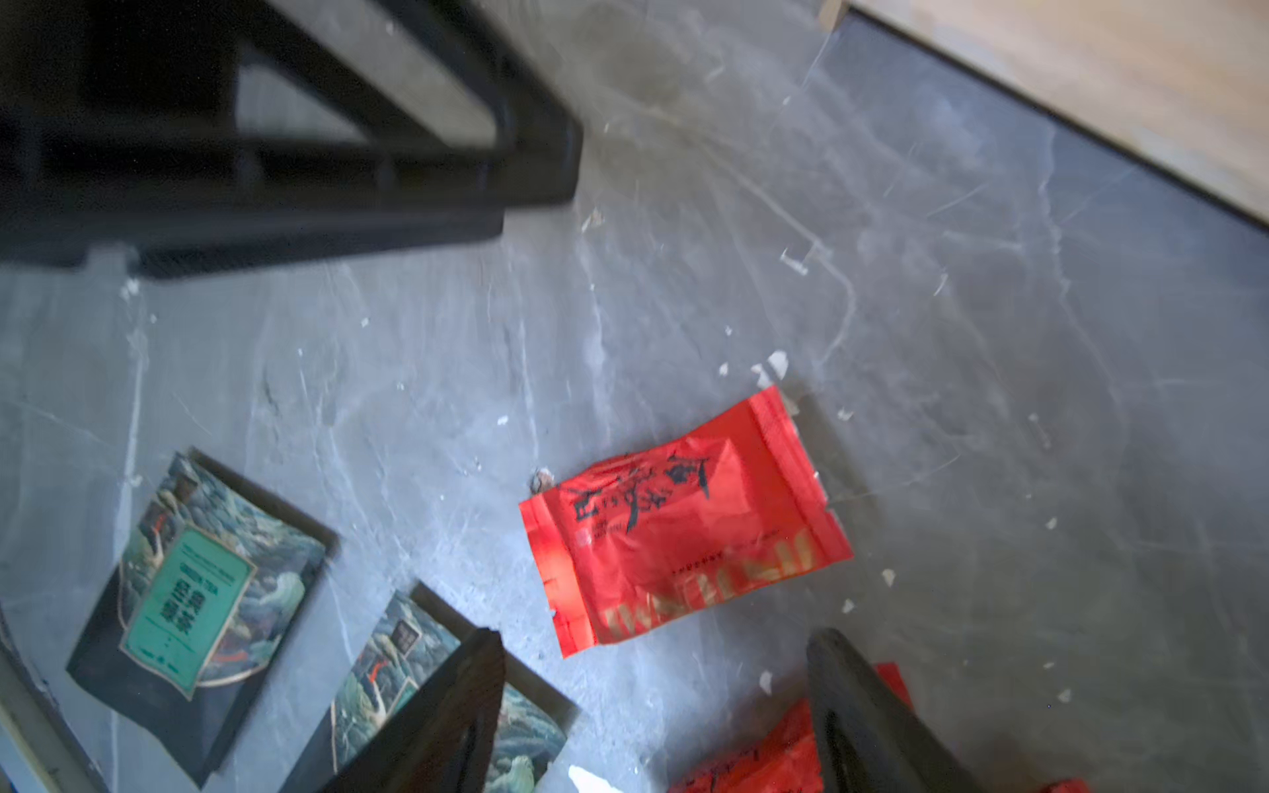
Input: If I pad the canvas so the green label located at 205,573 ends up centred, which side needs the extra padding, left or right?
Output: left
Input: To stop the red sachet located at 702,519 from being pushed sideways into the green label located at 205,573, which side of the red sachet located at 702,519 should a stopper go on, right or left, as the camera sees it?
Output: left
